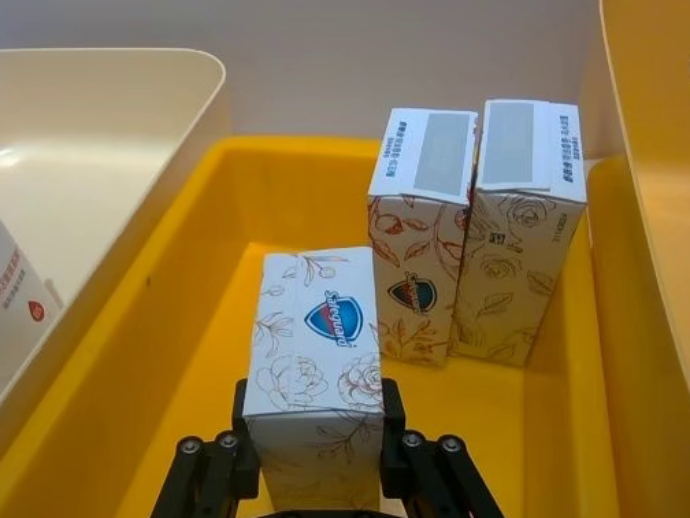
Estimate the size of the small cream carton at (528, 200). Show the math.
True size ~ 11.3 cm
Endpoints: (504, 363), (543, 101)
Size in pixels = sqrt((543 - 504)**2 + (363 - 101)**2) = 265 px
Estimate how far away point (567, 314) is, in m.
0.184
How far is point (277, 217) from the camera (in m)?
0.306
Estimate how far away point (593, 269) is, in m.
0.194
